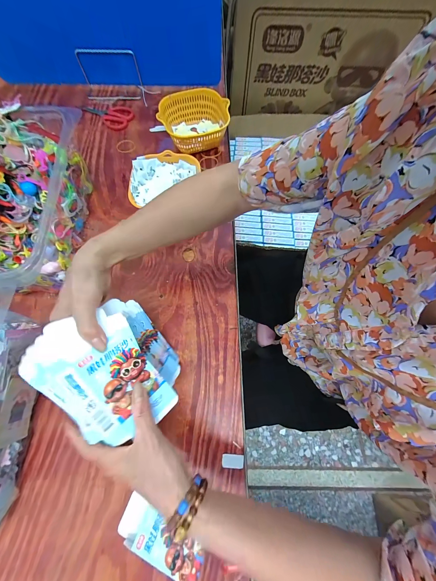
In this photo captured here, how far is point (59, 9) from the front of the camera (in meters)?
0.42

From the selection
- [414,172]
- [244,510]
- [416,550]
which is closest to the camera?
[414,172]

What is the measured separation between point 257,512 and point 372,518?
100.8cm

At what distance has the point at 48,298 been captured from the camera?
0.41 metres

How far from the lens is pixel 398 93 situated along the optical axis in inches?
6.04

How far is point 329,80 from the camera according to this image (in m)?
0.66

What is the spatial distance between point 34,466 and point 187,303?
336 millimetres

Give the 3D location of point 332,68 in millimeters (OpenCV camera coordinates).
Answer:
(336, -649, 640)

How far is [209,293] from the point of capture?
41.7cm

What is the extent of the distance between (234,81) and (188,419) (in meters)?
0.89

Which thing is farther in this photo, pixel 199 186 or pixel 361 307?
pixel 199 186

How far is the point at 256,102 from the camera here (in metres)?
0.71

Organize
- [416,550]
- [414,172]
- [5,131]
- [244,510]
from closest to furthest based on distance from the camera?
[414,172] → [416,550] → [244,510] → [5,131]

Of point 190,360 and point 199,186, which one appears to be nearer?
point 199,186

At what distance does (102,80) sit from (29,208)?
513 millimetres

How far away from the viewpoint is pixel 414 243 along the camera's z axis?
0.614ft

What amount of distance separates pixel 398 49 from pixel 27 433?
4.010ft

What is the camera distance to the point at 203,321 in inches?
15.74

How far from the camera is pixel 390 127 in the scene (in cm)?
16.2

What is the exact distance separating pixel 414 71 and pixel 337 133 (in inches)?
2.22

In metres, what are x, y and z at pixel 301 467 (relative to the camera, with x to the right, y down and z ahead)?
(0.331, 0.699, 0.864)

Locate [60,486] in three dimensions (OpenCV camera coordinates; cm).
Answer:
(-23.3, 29.1, 32.3)

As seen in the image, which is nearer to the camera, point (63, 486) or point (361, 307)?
point (361, 307)
